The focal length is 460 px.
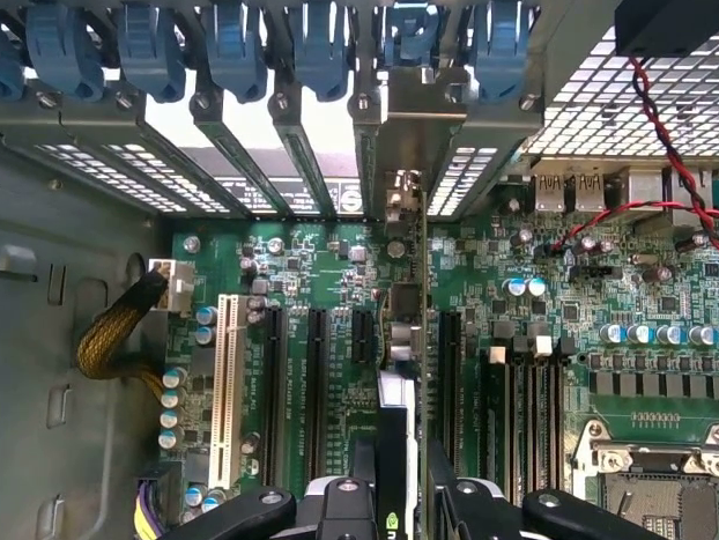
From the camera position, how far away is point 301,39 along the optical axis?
0.10m

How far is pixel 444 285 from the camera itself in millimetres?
219

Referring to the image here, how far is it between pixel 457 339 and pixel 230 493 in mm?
128

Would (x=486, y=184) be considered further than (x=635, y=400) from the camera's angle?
No

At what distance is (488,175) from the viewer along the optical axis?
15.1 cm

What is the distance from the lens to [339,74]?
4.16 inches

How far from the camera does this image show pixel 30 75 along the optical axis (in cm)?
11.6

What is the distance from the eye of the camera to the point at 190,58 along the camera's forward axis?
0.11 m

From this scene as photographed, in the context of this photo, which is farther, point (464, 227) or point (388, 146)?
point (464, 227)

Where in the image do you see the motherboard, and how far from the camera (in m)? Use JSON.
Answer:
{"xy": [293, 260], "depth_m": 0.223}

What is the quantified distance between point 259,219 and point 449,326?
0.346ft

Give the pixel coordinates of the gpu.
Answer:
(397,407)

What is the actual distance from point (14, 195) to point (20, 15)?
5.6 centimetres

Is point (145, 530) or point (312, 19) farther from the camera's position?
point (145, 530)

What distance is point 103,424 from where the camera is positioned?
184mm

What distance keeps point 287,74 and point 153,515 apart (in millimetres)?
173

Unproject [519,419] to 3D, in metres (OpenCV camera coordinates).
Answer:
(0.074, 0.069, 0.207)

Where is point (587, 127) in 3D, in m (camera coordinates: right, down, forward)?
(0.081, -0.050, 0.160)

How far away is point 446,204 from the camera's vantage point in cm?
19.0
